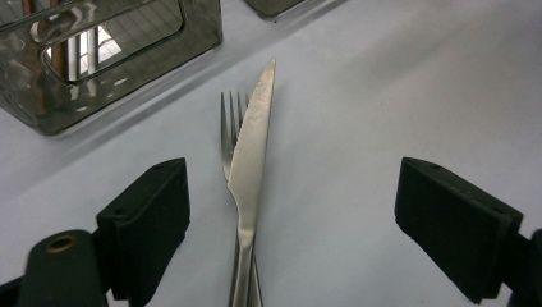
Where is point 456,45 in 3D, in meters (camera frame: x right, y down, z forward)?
(0.168, -0.098, 0.248)

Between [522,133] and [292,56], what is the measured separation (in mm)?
191

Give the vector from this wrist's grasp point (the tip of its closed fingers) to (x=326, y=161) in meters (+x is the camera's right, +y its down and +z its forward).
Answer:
(0.029, -0.002, 0.081)

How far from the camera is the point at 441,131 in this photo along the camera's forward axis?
211mm

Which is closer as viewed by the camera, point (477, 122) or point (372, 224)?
point (372, 224)

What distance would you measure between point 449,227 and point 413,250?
0.116m

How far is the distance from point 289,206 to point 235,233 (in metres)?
0.038

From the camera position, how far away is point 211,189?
0.181 meters

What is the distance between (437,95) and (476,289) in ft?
0.641

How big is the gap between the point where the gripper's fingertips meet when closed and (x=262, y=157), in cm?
6.0

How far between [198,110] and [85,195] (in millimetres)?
92

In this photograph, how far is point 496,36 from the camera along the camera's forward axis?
10.09 inches

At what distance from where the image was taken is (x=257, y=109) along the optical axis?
18.1 cm

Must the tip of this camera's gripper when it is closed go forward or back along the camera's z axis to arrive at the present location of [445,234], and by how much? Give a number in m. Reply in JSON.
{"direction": "back", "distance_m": 0.037}

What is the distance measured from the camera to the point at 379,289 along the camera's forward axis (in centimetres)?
16.4

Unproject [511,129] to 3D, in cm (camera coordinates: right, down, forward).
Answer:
(18.9, -1.9, 21.6)

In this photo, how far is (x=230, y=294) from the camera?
155 mm

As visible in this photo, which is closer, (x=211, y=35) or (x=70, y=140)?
(x=70, y=140)

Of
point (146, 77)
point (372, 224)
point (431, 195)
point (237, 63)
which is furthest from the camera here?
point (237, 63)

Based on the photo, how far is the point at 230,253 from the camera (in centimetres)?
16.7

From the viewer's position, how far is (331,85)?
221 millimetres

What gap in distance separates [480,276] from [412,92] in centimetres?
18.7

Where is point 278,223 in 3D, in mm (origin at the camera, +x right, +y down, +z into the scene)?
(4, 44, 176)

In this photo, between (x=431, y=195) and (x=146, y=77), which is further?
(x=146, y=77)

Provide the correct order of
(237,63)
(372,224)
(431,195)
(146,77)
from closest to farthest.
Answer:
(431,195)
(372,224)
(146,77)
(237,63)

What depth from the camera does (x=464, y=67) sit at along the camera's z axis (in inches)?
9.40

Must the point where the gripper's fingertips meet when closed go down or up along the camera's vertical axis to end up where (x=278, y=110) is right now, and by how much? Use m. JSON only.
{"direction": "up", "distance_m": 0.040}
